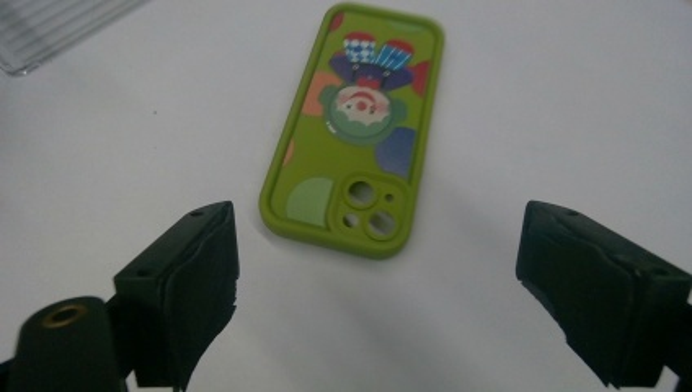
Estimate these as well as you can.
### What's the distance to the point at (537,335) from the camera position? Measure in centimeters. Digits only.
16.1

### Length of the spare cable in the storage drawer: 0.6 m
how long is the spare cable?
0.6 m

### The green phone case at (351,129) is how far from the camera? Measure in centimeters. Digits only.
18.5

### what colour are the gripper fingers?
The gripper fingers are very dark, close to black.

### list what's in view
A phone case with a cartoon character on it, part of a wire rack or basket at the top left, and two dark gripper fingers.

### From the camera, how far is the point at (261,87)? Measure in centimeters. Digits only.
20.7

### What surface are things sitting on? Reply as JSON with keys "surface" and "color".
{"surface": "flat, plain surface", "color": "white"}

